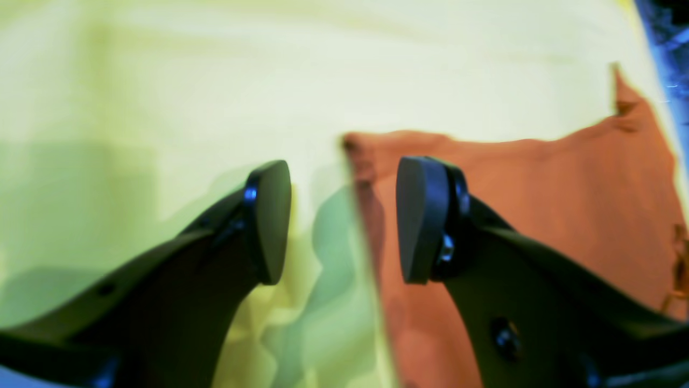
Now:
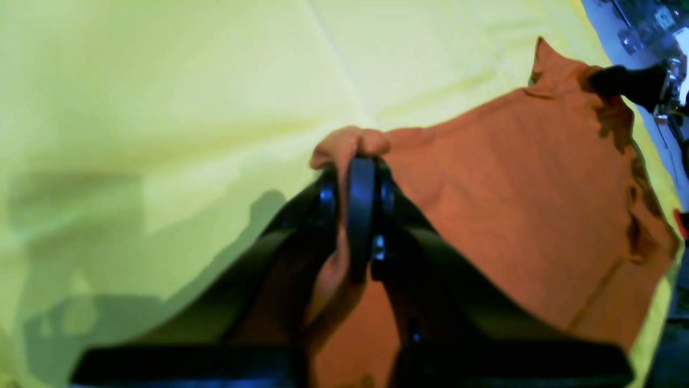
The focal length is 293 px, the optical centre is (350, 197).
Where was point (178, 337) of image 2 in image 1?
on the gripper
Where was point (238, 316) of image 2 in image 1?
on the gripper
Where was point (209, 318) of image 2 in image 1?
on the gripper
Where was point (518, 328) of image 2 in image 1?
on the gripper
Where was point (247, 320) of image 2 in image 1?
on the gripper
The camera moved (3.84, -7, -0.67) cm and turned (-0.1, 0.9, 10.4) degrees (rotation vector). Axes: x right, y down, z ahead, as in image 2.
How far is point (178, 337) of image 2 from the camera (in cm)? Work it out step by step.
Same point in image 1: it moves with the camera, so can't triangulate
Depth by eye: about 4.9 cm
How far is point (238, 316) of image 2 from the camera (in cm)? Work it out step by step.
Same point in image 1: it moves with the camera, so can't triangulate
Depth by eye: about 5.5 cm
